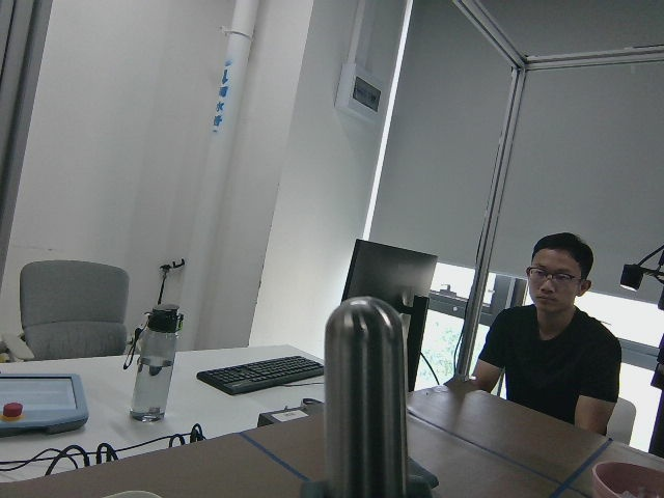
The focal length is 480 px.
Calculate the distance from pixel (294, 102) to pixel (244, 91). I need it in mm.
358 mm.
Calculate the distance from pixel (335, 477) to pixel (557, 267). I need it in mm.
1625 mm.
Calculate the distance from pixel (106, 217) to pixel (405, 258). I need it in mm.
1848 mm.
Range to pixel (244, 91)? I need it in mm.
2605 mm.
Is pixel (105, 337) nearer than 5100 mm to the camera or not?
Yes.
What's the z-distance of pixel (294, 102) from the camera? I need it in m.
2.418 m.
